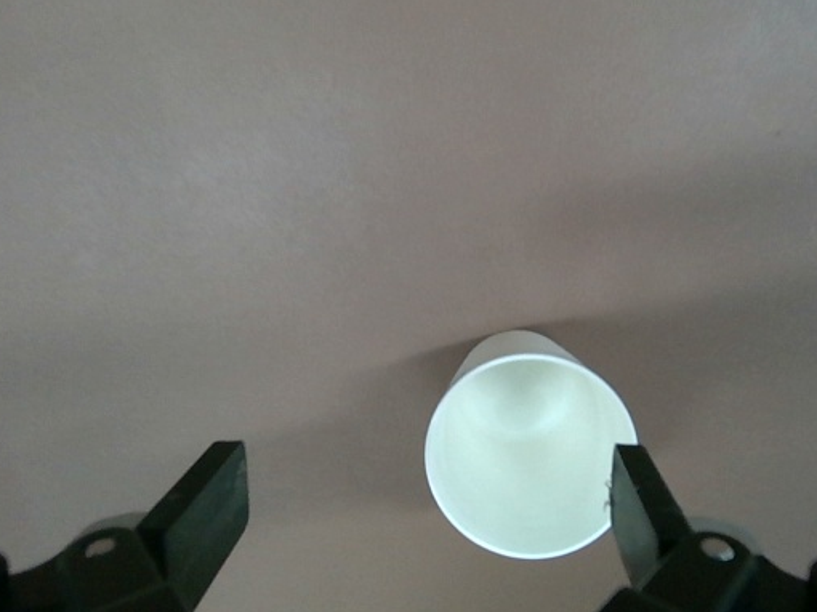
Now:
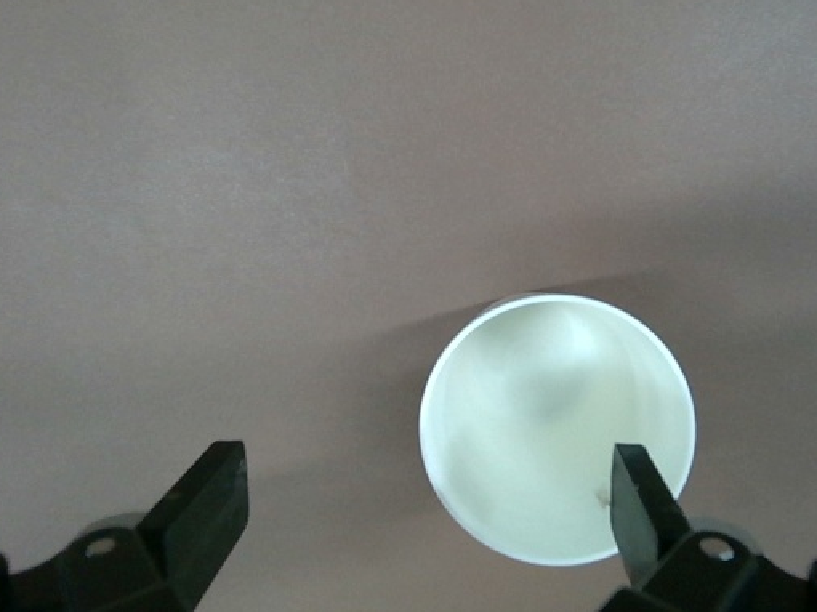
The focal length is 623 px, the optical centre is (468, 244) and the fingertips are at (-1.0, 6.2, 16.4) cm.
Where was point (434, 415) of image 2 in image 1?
[437, 441]
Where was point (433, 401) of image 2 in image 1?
[437, 428]
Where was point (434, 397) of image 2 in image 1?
[439, 425]
